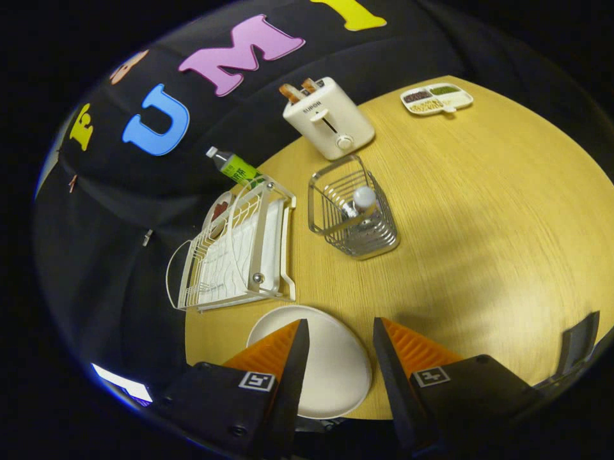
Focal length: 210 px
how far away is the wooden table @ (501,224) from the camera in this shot 14.8 centimetres.
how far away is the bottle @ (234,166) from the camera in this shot 48.2 centimetres.
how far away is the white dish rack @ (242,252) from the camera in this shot 46.2 centimetres.
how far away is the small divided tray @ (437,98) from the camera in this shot 28.7 centimetres.
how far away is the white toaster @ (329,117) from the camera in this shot 31.5 centimetres.
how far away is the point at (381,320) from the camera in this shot 12.7 centimetres.
